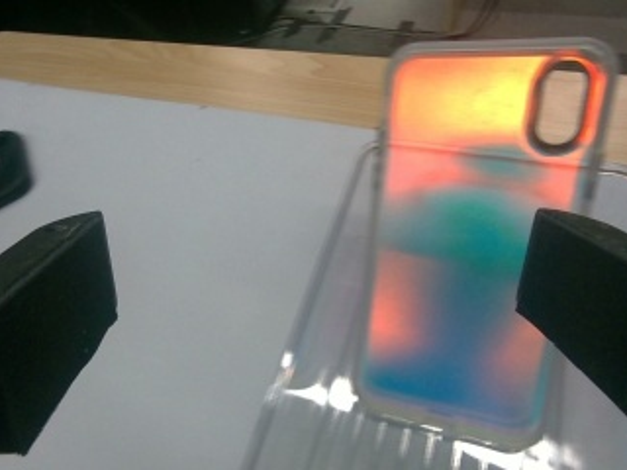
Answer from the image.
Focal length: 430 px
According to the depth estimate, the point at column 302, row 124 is 29.6 cm from the camera.
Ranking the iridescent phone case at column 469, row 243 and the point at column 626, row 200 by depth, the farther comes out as the point at column 626, row 200.
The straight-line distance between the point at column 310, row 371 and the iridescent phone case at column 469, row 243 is 9.2 cm.
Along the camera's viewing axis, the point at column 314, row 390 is 19.6 cm out.
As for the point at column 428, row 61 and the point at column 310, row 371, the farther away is the point at column 310, row 371.
